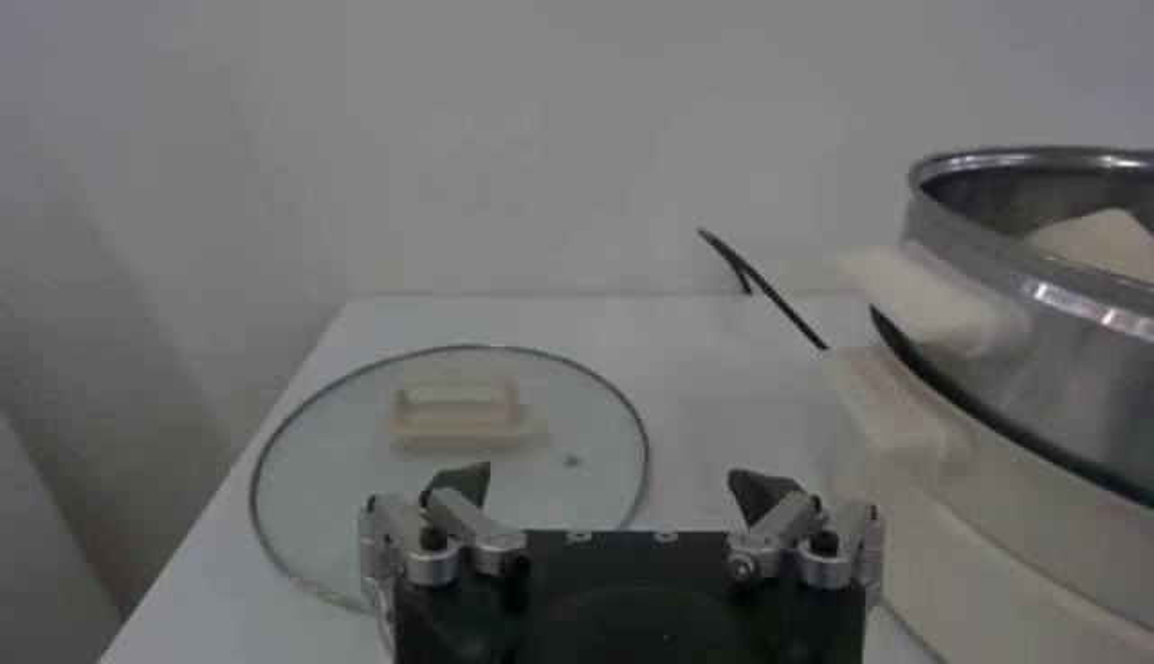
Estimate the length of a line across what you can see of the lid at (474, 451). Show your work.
Actual span ≈ 28.6 cm
Opposite edges: (252, 524), (628, 402)
Apparent span = √((628 - 252)² + (524 - 402)²) = 395 px
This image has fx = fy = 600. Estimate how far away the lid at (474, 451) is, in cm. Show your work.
Distance = focal length × actual span / apparent span = 600 × 28.6 / 395 = 43.4 cm
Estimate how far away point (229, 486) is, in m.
0.411
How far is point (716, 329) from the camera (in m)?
0.619
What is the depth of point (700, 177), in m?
0.618
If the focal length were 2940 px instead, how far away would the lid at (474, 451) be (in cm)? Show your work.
Distance = focal length × actual span / apparent span = 2940 × 28.6 / 395 = 212.9 cm
